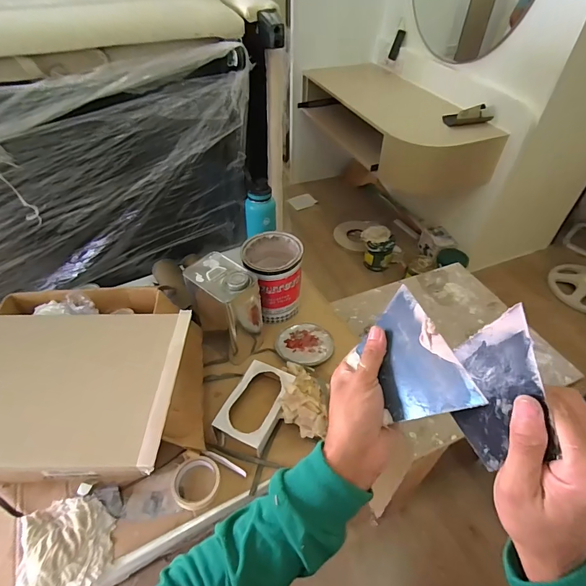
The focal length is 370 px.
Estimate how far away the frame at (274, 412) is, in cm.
84.7
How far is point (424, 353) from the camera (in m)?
0.366
